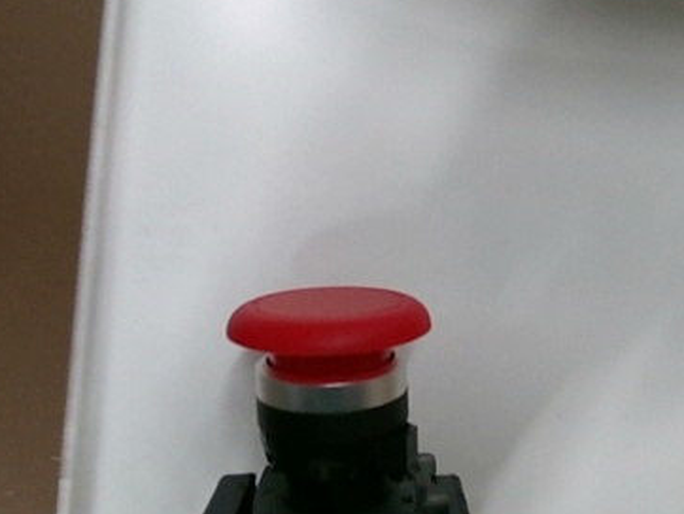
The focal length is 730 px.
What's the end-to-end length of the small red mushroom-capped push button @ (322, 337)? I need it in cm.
Around 3.5 centimeters
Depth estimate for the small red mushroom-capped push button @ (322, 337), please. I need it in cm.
Around 12.9 centimeters
